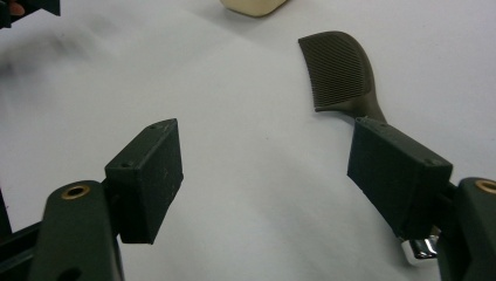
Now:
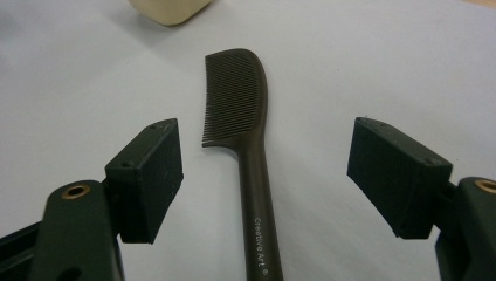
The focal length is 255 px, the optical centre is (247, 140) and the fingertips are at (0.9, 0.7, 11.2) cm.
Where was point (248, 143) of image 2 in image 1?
[361, 107]
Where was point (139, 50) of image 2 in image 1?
[231, 38]
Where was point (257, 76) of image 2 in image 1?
[357, 52]
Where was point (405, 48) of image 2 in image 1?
out of view
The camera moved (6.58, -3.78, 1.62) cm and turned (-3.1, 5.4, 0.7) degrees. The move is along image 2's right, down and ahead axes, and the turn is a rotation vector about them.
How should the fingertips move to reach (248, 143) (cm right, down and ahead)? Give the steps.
In image 1: (361, 107)
Lens distortion: small
With the camera's turn undone = (361, 107) rotated by (3.1, -5.4, -0.7) degrees = (334, 93)
Disparity in x = 334 - 248 = 86 px
Pixels from centre = 334 - 247 = 87 px
Depth = (focal length * move right - pixels from centre * move ahead) / disparity = (255 * 6.58 - 87 * 1.62) / 86 = (1677.9 - 140.94) / 86 = 1536.96 / 86 = 17.9 cm
Right of the camera = (x - centre x) * depth / focal length = (248 - 247) * 17.9 / 255 = 0.1 cm
Down from the camera = (y - centre y) * depth / focal length = (143 - 140) * 17.9 / 255 = 0.2 cm
Offset = (right, down, depth) - fingertips = (0.1, 0.2, 17.9) - (0.9, 0.7, 11.2) = (-0.8, -0.5, 6.7) cm
Between the fingers? no
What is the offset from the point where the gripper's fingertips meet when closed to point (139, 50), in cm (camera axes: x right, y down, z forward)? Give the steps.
In image 1: (231, 38)
Lens distortion: small
With the camera's turn undone = (231, 38) rotated by (3.1, -5.4, -0.7) degrees = (205, 21)
Disparity in x = 205 - 139 = 66 px
Pixels from centre = 205 - 247 = -42 px
Depth = (focal length * move right - pixels from centre * move ahead) / disparity = (255 * 6.58 - (-42) * 1.62) / 66 = (1677.9 - (-68.04)) / 66 = 1745.94 / 66 = 26.5 cm
Right of the camera = (x - centre x) * depth / focal length = (139 - 247) * 26.5 / 255 = -11.2 cm
Down from the camera = (y - centre y) * depth / focal length = (50 - 140) * 26.5 / 255 = -9.4 cm
Offset = (right, down, depth) - fingertips = (-11.2, -9.4, 26.5) - (0.9, 0.7, 11.2) = (-12.1, -10.1, 15.3) cm
Between the fingers? no
